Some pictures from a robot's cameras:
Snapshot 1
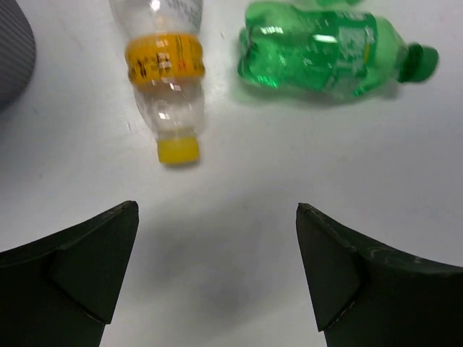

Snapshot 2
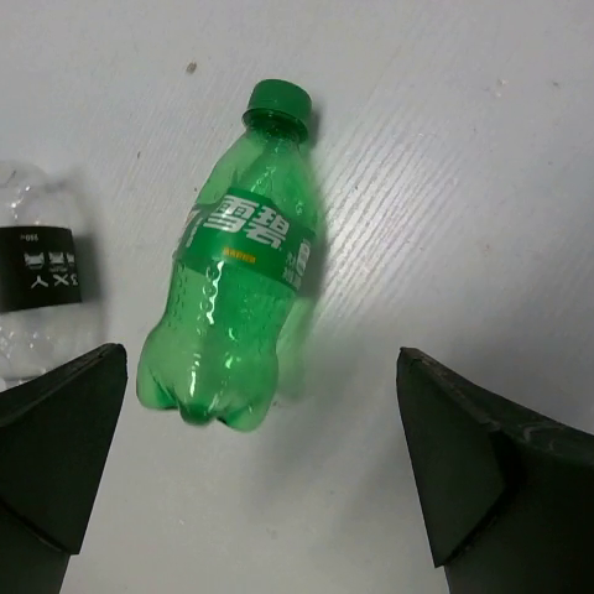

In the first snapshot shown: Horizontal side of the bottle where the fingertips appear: left
